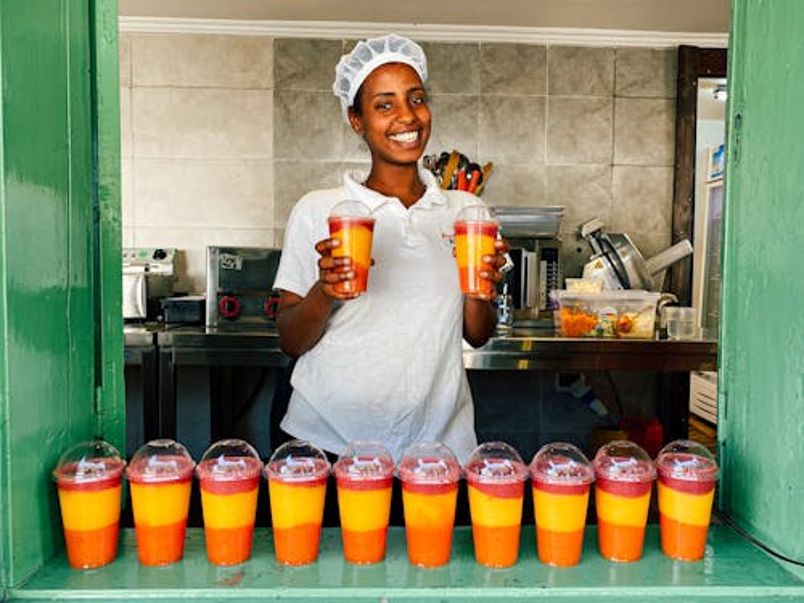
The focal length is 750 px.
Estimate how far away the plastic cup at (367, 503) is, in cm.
109.7
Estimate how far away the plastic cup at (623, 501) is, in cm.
111.1
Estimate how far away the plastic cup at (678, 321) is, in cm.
368.8
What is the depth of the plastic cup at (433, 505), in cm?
108.7
